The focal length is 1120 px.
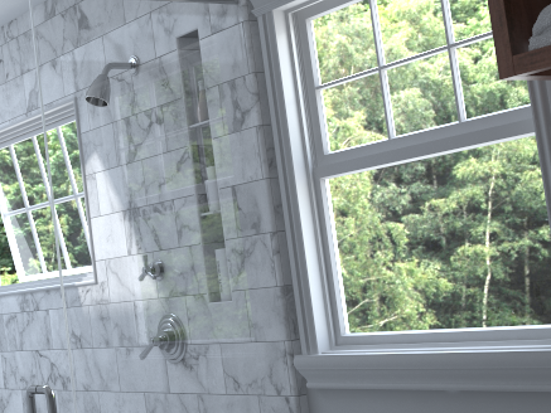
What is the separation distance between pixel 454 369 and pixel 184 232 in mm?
3752

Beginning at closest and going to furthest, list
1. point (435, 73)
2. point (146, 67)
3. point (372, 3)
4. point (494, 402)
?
point (494, 402) → point (372, 3) → point (146, 67) → point (435, 73)

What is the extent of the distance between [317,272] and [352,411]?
0.40 m

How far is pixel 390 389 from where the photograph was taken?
309cm

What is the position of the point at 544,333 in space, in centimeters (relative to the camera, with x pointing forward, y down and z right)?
(274, 30, 63)

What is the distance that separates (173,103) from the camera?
6972 millimetres

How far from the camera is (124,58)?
23.6ft

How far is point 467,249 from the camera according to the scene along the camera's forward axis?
14.9 meters

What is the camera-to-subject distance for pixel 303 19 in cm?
335

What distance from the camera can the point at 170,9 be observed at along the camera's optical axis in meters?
7.37

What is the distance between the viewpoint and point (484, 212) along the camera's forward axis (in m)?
14.9

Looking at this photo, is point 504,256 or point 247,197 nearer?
point 247,197

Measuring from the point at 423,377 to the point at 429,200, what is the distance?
488 inches

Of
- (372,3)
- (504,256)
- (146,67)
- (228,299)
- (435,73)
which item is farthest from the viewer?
(435,73)

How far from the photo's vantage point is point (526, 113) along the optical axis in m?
2.77

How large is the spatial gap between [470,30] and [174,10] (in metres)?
8.88

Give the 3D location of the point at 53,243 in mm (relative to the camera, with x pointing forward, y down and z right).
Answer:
(6886, 234, -1381)

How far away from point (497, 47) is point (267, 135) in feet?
3.91

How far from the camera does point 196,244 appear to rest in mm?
6425

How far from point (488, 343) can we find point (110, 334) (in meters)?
3.67

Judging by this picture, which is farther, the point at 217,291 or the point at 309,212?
the point at 217,291

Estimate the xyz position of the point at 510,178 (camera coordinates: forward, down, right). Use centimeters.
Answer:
(1483, -37, 301)
